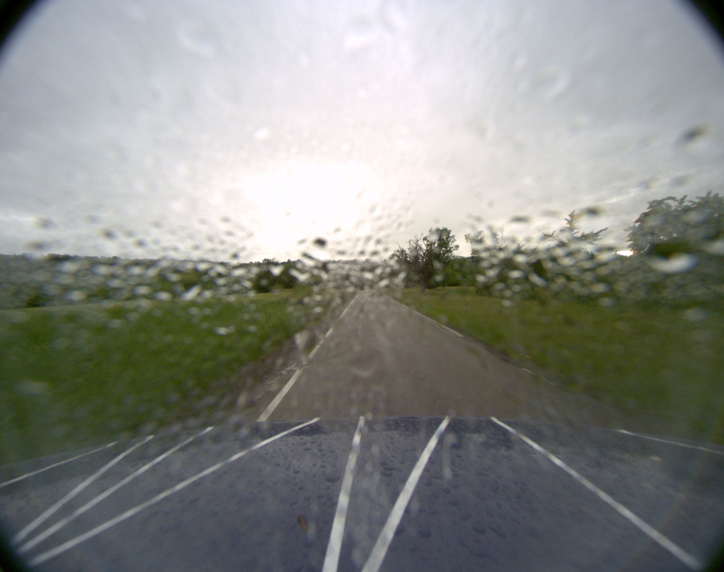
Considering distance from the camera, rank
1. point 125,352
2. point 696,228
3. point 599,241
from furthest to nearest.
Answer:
1. point 599,241
2. point 696,228
3. point 125,352

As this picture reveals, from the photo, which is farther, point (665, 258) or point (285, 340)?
point (665, 258)

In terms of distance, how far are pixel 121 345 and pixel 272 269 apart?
7094 cm

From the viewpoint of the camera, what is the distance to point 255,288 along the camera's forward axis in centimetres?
7676

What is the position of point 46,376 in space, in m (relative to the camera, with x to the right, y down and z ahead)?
(-4.73, 1.31, 3.80)

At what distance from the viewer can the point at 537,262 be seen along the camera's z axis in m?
27.8

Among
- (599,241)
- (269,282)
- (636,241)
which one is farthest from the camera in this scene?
(269,282)

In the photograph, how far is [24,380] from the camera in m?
3.62

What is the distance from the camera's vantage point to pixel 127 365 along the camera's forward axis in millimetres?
4473

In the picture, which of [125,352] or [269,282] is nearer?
[125,352]

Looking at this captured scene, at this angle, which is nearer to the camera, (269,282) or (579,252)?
(579,252)

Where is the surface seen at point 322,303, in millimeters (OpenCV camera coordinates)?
(-3073, 1101, 19095)

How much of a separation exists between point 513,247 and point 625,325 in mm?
19344

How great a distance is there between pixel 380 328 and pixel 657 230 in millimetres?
25401

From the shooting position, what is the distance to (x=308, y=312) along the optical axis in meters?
12.9

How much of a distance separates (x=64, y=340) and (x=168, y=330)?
2.12 metres

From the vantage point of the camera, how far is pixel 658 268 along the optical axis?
715 inches

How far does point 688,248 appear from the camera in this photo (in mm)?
18270

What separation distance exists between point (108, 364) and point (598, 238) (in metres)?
34.8

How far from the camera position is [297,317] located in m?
10.5

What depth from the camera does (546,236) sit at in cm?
2826

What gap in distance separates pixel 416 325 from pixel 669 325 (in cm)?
956

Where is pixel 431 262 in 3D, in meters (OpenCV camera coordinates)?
(9.14, -3.56, 34.29)
